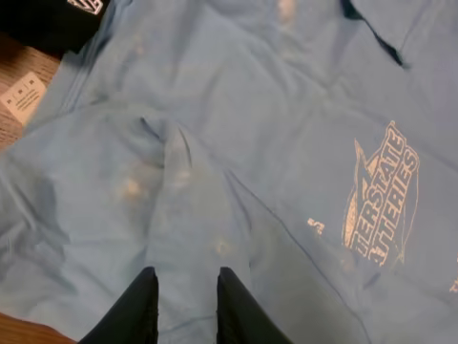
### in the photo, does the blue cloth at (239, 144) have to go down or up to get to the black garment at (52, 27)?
up

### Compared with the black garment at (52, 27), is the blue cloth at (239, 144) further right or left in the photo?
right

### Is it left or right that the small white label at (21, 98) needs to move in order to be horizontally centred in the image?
right

